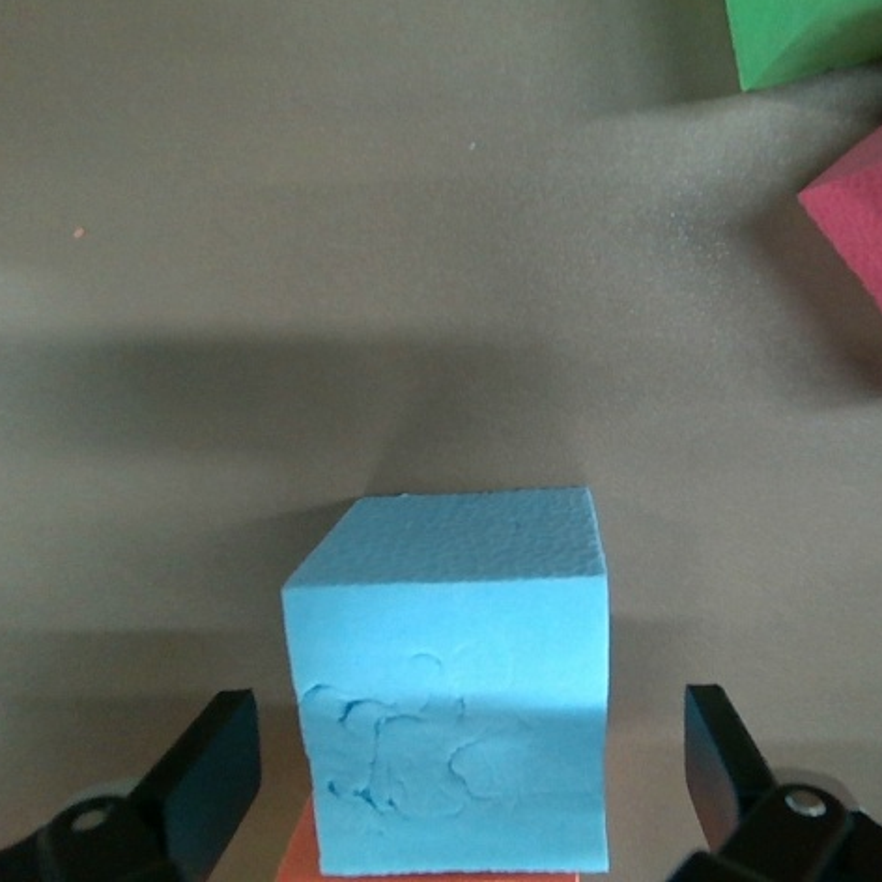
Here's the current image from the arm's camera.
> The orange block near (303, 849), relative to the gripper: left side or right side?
left
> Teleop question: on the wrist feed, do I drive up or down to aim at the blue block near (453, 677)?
up
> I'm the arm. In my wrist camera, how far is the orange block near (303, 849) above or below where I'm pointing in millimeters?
down: 42
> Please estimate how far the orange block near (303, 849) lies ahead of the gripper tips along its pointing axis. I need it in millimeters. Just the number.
6
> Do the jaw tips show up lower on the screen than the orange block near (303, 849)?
no
